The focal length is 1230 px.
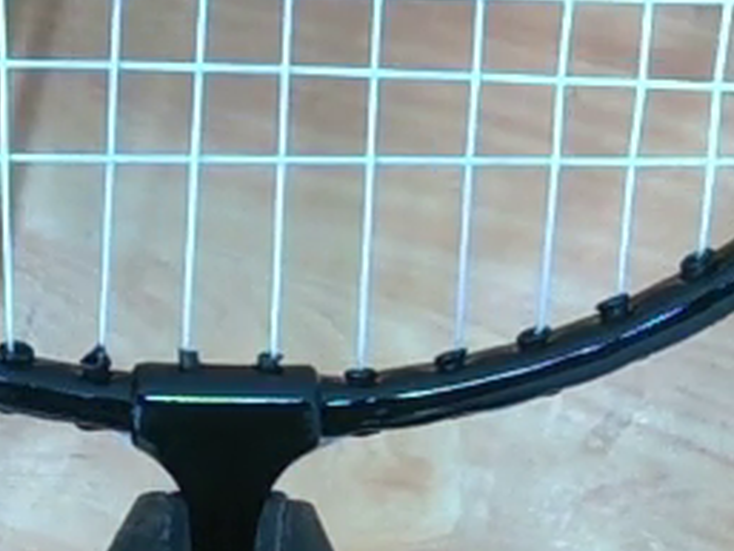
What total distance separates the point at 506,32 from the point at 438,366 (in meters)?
0.105

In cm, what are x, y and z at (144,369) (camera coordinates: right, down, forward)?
(-2.4, 1.0, 13.1)

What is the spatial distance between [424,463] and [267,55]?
0.080 metres

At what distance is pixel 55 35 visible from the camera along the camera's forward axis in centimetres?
22.6

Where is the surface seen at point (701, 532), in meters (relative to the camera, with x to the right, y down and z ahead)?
(0.059, 0.046, 0.225)

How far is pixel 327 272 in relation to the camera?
0.225 metres

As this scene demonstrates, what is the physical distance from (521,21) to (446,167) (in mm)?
28

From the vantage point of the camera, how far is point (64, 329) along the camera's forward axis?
8.91 inches

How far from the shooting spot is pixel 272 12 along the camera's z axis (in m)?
0.225

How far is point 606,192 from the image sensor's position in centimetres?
22.4

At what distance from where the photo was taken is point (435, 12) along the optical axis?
0.224 metres

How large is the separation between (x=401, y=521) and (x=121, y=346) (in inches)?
2.41

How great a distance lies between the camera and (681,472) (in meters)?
0.225

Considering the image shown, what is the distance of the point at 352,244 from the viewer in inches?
8.87

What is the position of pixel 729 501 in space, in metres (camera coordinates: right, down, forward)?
(0.064, 0.041, 0.224)

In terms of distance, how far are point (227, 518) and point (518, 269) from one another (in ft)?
0.355

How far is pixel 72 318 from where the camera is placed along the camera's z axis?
226 millimetres

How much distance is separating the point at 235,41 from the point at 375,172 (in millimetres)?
35
